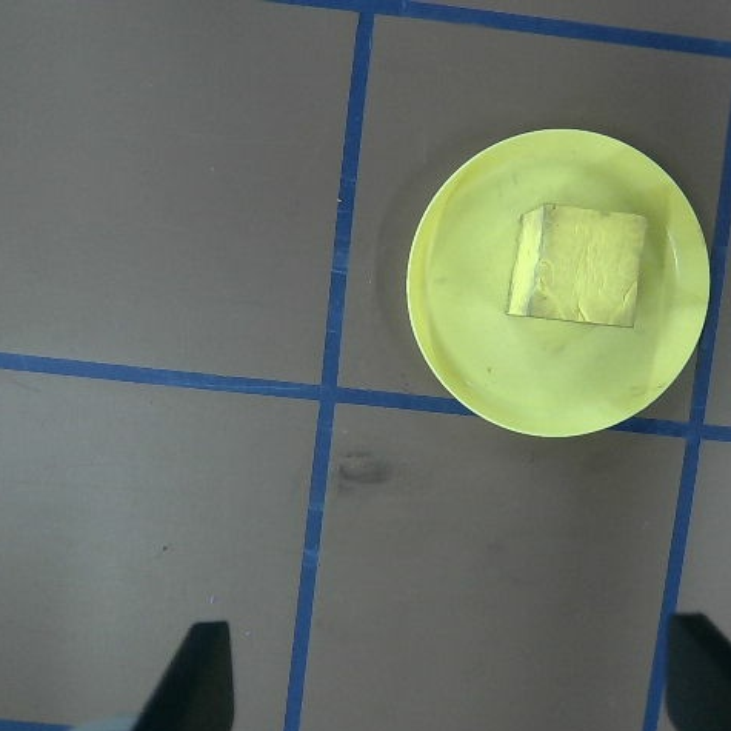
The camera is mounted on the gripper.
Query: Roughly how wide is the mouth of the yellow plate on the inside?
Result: About 7 inches.
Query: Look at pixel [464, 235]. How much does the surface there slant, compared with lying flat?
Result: About 3 deg.
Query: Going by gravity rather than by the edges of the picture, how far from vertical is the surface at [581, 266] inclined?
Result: About 90 deg.
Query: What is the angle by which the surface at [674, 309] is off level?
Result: About 25 deg.
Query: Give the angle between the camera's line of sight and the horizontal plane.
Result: About 85 deg.
